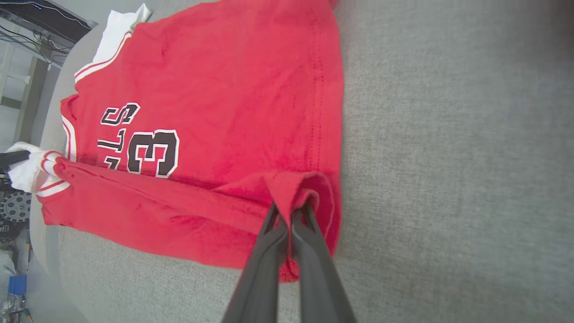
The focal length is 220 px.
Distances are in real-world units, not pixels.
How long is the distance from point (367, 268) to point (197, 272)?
0.121m

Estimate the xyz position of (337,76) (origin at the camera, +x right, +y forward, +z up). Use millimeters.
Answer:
(30, 131, 49)

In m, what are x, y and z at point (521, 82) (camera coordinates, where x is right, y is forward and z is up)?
(0.104, 0.093, 0.034)

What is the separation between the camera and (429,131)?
107 millimetres

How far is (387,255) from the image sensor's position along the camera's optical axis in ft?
0.349

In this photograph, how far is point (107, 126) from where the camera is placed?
24.2cm

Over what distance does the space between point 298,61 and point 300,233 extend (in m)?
0.106

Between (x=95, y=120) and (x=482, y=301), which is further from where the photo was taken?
(x=95, y=120)

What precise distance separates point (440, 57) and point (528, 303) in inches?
4.50

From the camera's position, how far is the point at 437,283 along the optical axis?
0.096 metres

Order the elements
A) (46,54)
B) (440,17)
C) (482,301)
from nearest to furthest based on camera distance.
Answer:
(482,301) < (440,17) < (46,54)

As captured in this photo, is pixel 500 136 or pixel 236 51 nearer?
pixel 500 136

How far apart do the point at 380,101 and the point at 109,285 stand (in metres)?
0.306

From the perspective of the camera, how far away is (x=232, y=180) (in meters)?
0.150

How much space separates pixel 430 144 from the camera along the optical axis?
10.6 centimetres

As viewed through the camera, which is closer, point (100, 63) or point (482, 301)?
point (482, 301)

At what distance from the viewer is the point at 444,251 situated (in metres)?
0.096

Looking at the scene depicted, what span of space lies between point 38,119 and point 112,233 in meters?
2.091

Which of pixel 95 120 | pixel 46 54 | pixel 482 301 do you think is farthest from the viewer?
pixel 46 54

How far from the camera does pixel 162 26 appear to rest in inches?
8.15

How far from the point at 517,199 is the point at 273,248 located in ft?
0.332

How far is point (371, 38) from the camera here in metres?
0.131

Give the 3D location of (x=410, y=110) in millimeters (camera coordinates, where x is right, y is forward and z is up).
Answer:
(63, 113, 26)
